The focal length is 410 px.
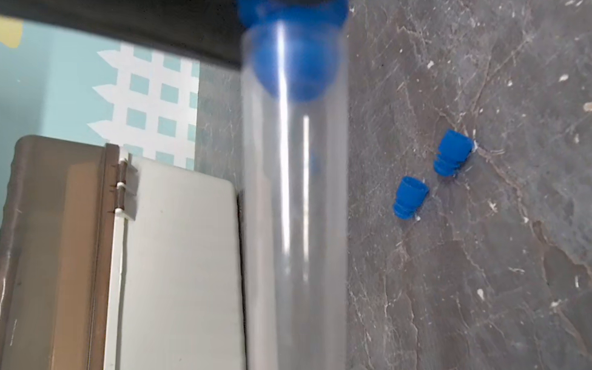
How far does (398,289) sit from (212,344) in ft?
0.68

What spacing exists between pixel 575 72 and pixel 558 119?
1.9cm

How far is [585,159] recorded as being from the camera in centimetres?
17.1

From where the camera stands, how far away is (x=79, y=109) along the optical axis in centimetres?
64.9

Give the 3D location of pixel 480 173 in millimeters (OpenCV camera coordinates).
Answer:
(94, -4, 211)

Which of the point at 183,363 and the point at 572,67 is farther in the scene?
the point at 183,363

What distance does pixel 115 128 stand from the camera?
66.8cm

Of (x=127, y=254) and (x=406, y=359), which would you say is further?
(x=127, y=254)

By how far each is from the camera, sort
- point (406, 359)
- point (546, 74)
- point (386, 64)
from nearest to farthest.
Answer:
point (546, 74)
point (406, 359)
point (386, 64)

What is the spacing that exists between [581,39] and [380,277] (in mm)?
150

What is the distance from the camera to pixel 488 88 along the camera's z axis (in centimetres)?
21.8

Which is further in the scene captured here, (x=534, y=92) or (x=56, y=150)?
(x=56, y=150)

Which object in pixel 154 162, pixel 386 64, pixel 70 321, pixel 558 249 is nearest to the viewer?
pixel 558 249

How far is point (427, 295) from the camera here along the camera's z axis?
0.22 meters

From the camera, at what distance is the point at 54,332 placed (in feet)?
1.05

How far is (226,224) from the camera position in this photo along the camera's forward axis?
44.4cm

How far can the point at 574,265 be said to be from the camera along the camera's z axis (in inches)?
6.45

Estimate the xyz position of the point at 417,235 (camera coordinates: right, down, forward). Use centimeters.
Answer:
(7.1, 2.9, 23.7)

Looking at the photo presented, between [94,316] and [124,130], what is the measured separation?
401 millimetres

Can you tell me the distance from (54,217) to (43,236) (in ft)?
0.07

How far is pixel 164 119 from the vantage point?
0.72 meters

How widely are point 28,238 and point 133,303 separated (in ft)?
0.33

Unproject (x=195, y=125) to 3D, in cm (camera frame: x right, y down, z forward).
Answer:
(-17.8, -9.5, 74.4)
